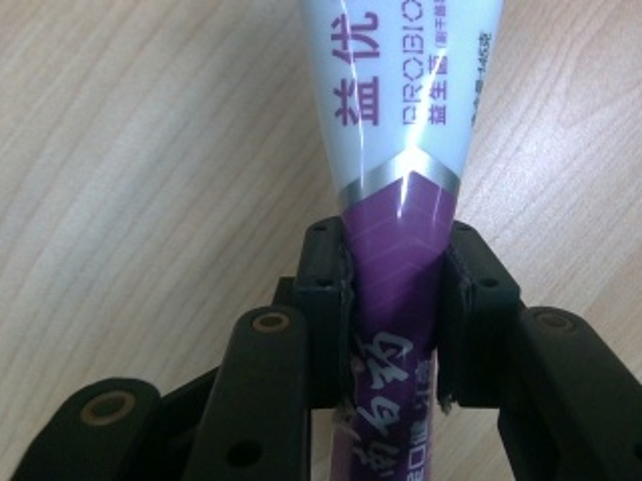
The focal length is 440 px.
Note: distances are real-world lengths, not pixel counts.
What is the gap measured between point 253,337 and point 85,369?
10.2cm

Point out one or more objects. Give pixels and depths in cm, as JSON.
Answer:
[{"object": "purple-and-white tube", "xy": [394, 151], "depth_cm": 7.8}]

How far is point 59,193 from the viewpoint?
139 millimetres

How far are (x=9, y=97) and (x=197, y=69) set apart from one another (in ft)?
0.188

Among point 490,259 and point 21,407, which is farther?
point 21,407

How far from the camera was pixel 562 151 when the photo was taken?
138 millimetres

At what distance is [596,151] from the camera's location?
0.138 meters

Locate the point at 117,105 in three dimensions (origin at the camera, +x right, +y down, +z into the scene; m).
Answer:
(-0.062, -0.042, 0.137)

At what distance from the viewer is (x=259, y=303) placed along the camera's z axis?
0.467ft

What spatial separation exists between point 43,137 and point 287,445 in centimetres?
13.2

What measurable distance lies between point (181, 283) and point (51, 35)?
8.4 cm

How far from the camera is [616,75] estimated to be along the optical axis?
0.445ft

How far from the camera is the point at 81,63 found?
13.6 cm

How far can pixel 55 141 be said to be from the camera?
0.138 metres

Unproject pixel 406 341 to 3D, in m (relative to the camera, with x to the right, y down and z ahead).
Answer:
(0.018, 0.021, 0.088)

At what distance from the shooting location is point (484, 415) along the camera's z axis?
146mm

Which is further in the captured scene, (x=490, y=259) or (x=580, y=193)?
(x=580, y=193)
